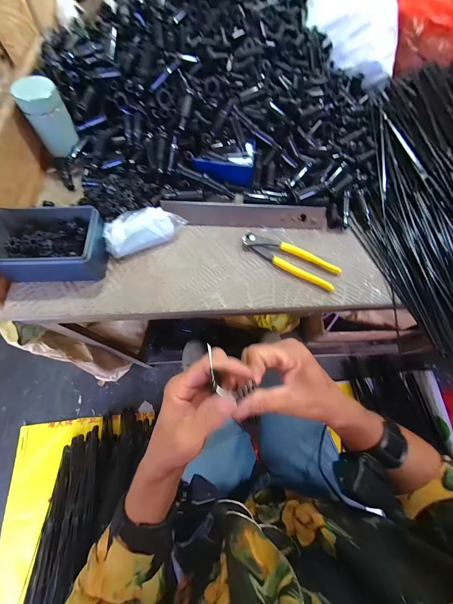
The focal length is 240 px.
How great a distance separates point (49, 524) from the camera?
0.846 metres

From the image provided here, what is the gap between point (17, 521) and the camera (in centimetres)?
86.2

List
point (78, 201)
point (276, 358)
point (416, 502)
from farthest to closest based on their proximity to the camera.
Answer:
1. point (78, 201)
2. point (416, 502)
3. point (276, 358)

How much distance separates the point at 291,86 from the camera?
45.6cm

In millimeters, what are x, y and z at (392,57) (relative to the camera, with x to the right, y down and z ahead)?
(367, -540, 538)

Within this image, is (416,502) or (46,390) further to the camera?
(46,390)

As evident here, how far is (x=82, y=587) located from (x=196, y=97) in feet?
2.160

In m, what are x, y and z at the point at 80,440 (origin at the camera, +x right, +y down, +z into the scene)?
(-0.522, 0.496, 0.873)

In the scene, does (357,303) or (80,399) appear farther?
(80,399)

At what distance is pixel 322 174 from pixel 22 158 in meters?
0.524

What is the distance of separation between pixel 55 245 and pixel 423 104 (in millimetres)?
704

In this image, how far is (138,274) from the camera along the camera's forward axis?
39.5 cm

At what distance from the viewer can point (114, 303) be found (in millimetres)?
374

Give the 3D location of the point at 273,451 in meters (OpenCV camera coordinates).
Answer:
(0.099, 0.312, 0.508)

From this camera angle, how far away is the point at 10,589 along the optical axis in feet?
2.609

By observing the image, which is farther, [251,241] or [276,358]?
[251,241]

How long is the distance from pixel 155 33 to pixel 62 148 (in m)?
0.258

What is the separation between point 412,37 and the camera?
1.823 ft

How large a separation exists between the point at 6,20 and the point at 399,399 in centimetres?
283.2

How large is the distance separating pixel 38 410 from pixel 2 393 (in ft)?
0.607

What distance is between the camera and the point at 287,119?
451 mm

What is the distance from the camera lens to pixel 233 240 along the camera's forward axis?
0.424 metres

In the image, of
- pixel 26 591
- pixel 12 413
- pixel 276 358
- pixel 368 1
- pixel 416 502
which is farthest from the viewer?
pixel 12 413
